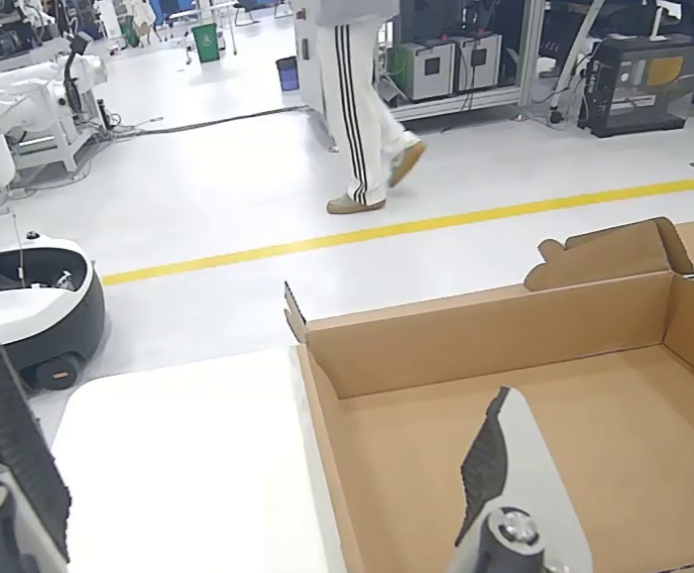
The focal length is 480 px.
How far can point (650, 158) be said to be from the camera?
8.643 feet

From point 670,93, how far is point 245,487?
3360mm

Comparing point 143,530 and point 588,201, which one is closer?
point 143,530

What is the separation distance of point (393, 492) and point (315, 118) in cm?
349.5

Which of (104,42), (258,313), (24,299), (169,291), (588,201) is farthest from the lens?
(104,42)

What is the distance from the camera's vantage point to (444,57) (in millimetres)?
2949

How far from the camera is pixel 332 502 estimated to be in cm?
25.3

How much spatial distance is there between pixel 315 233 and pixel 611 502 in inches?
75.96

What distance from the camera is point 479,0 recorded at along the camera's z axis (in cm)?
361.1

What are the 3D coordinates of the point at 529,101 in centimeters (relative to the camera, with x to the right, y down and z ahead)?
(108.3, -110.1, 330.5)

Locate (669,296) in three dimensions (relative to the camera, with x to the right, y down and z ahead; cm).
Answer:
(26.5, 1.1, 44.6)

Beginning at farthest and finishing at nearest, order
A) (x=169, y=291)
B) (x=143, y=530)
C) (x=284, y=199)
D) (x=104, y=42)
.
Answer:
(x=104, y=42)
(x=284, y=199)
(x=169, y=291)
(x=143, y=530)

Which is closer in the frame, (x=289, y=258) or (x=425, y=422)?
(x=425, y=422)

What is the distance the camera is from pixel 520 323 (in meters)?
0.431

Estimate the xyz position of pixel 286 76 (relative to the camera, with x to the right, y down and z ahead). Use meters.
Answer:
(-0.530, -1.786, 4.324)

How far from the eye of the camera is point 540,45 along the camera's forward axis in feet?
10.968

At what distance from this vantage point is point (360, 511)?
27.2 centimetres

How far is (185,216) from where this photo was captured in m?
2.425

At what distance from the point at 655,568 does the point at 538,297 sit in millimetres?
212

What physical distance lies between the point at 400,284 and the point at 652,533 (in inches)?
60.53

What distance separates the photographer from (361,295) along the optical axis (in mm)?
1781

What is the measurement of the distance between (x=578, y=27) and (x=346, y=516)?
138.00 inches

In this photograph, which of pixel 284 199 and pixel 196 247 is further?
pixel 284 199
